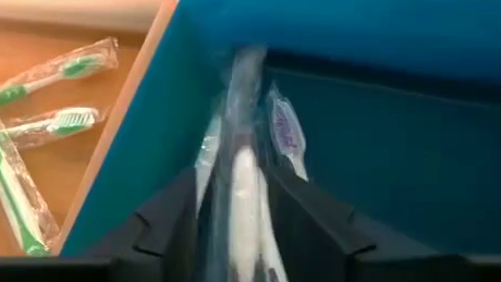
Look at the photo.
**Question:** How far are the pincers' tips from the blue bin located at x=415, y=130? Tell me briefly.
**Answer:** 12.0 cm.

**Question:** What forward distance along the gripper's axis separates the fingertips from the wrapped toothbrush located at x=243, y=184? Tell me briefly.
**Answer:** 4.8 cm forward.

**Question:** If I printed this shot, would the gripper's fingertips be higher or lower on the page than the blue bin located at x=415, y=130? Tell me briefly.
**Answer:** In the shot, the gripper's fingertips appear lower than the blue bin located at x=415, y=130.

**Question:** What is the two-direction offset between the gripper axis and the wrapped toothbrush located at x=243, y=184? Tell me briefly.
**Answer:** Translate 0.8 cm right and 3.2 cm down.

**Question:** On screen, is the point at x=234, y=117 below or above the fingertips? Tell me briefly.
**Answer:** In the picture, the point at x=234, y=117 is above the fingertips.

